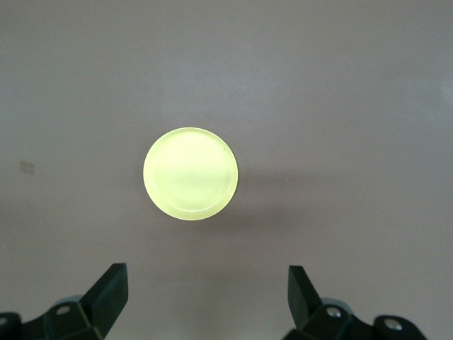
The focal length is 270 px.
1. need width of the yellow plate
Something like 0.187 m.
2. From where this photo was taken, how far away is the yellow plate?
Around 0.549 m.
